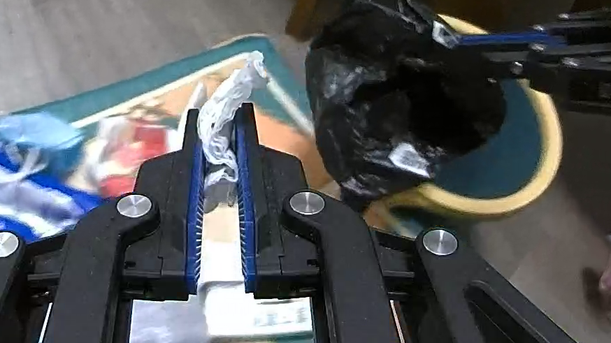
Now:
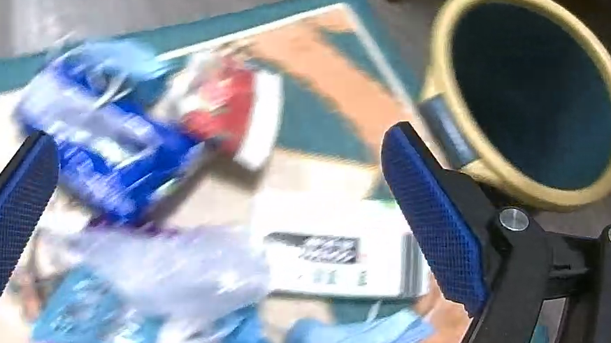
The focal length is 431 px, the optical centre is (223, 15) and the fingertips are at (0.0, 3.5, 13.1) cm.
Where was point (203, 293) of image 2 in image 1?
out of view
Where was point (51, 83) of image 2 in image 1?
out of view
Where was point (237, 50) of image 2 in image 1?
[147, 111]
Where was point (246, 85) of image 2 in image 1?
[159, 146]
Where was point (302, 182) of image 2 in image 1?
[230, 232]
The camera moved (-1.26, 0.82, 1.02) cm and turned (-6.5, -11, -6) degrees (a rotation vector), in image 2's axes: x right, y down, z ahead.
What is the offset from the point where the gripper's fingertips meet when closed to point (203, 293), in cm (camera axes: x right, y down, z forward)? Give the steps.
Match in image 1: out of view, so can't triangulate
Depth ≈ 18.3 cm
Right of the camera ≈ -1.0 cm
Down from the camera ≈ 13.9 cm
From the fingertips = (right, down, depth) − fingertips = (-1.0, 13.9, 18.3) − (0.0, 3.5, 13.1) = (-1.0, 10.4, 5.2) cm
Between the fingers? no
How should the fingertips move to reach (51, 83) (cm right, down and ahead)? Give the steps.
Match in image 1: out of view, so can't triangulate
Depth ≈ 29.2 cm
Right of the camera ≈ -12.5 cm
Down from the camera ≈ 4.9 cm
From the fingertips = (right, down, depth) − fingertips = (-12.5, 4.9, 29.2) − (0.0, 3.5, 13.1) = (-12.5, 1.4, 16.1) cm
Between the fingers? no
